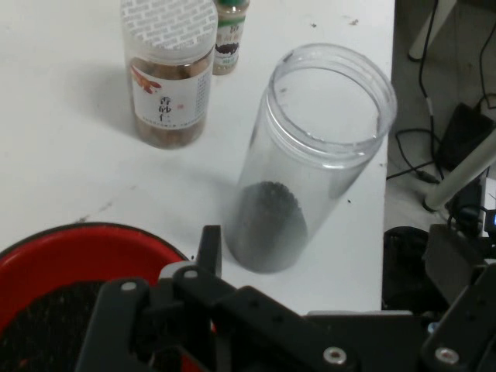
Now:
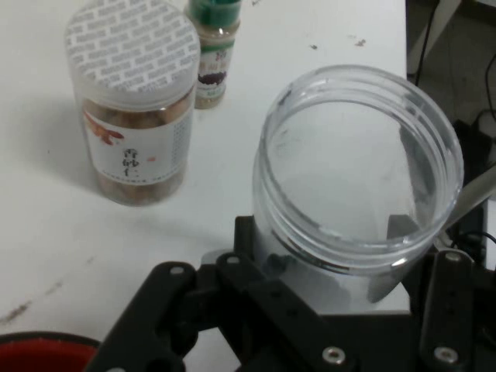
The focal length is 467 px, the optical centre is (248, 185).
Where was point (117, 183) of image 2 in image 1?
[153, 127]
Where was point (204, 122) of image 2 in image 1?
[220, 85]
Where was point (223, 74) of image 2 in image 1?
[236, 44]
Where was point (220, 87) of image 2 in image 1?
[233, 57]
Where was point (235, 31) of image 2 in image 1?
[245, 9]
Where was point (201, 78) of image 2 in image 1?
[218, 48]
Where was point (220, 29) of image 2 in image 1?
[233, 7]
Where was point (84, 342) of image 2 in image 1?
[134, 229]
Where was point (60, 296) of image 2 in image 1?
[110, 212]
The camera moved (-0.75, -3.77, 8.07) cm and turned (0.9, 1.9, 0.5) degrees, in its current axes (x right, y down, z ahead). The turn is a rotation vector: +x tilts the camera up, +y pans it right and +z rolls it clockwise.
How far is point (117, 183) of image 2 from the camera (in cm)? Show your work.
In image 1: (153, 127)
Lens distortion: small
Without the rotation = (153, 127) rotated by (-0.9, -1.9, -0.5) degrees = (136, 135)
Disparity in y = 135 - 183 = -48 px
Pixels from centre = 135 - 185 = -50 px
Depth = (focal length · move down - pixels from centre · move ahead) / disparity = (467 · (-3.77) - (-50) · 8.07) / (-48) = (-1760.59 - (-403.5)) / (-48) = -1357.09 / (-48) = 28.3 cm
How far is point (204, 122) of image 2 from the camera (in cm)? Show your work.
In image 1: (220, 85)
Lens distortion: small
Without the rotation = (220, 85) rotated by (-0.9, -1.9, -0.5) degrees = (204, 93)
Disparity in y = 93 - 122 = -29 px
Pixels from centre = 93 - 185 = -92 px
Depth = (focal length · move down - pixels from centre · move ahead) / disparity = (467 · (-3.77) - (-92) · 8.07) / (-29) = (-1760.59 - (-742.44)) / (-29) = -1018.15 / (-29) = 35.1 cm
